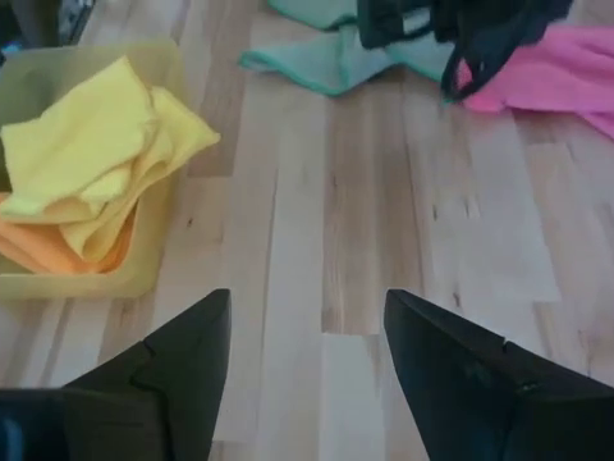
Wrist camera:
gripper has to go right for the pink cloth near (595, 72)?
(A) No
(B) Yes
(B) Yes
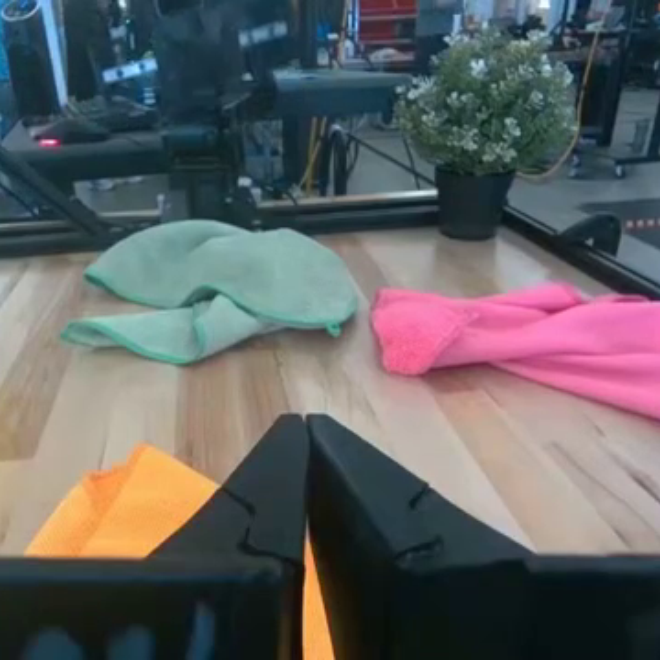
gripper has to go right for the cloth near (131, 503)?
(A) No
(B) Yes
(A) No
